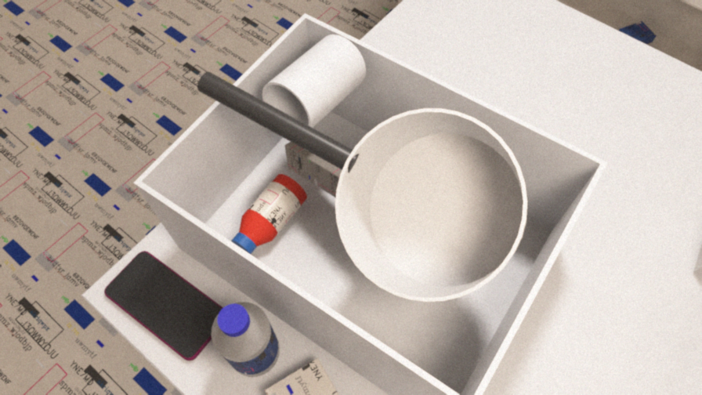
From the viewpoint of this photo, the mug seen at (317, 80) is 62 cm away.
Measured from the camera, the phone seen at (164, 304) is 68 cm away.
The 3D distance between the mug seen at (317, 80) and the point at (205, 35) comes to 164 cm.
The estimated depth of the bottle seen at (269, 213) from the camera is 69 cm.
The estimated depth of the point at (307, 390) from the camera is 61 cm.
